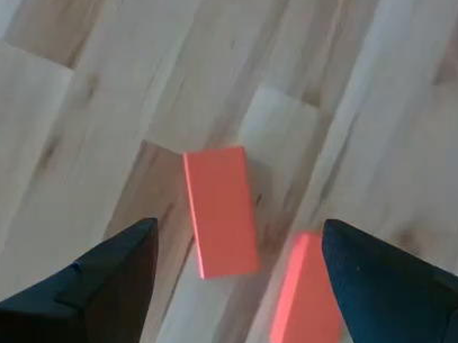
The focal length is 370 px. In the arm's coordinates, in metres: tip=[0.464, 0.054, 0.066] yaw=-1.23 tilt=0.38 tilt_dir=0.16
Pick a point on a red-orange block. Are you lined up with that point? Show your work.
Red-orange block: pixel (215, 167)
Where the gripper would land: (226, 218)
Offset right in the picture ~ -0.005 m
Offset up in the picture ~ 0.024 m
Picture right, in the arm's axes = (cos(yaw), sin(yaw)) = (cos(-1.23), sin(-1.23)) = (0.334, -0.942)
Picture up, in the arm's axes = (-sin(yaw), cos(yaw)) = (0.942, 0.334)
Move = offset right * picture right + offset up * picture up = -0.005 * (0.334, -0.942) + 0.024 * (0.942, 0.334) = (0.021, 0.013) m
Goal = tip + move = (0.464, 0.054) + (0.021, 0.013) = (0.485, 0.067) m
Distance to move = sqrt(0.021**2 + 0.013**2) = 0.025 m
Lined up (within 0.02 m)? 0.025 >= 0.02, so no
